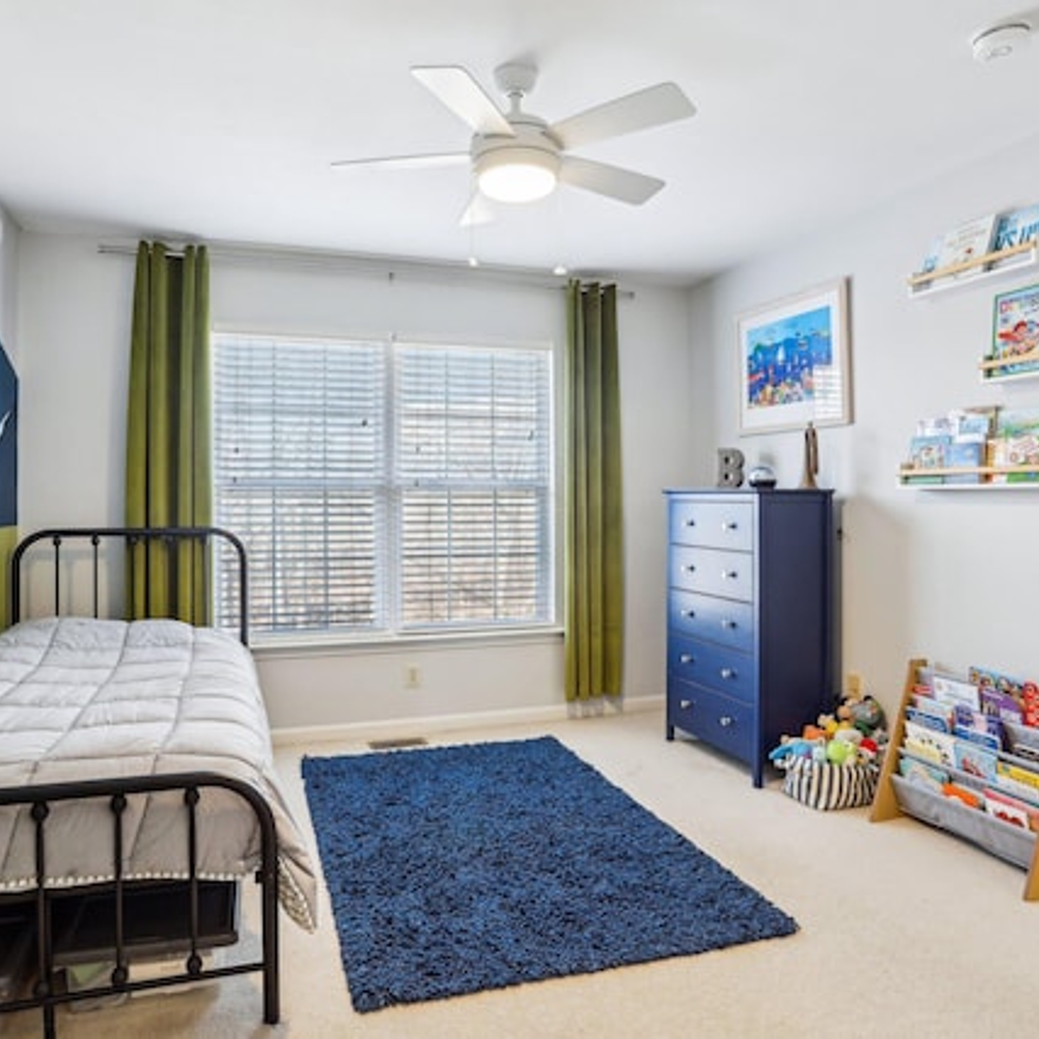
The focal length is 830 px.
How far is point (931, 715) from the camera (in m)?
2.87
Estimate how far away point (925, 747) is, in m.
2.82
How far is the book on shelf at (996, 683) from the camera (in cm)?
271.7
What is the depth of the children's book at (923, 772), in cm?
284.2
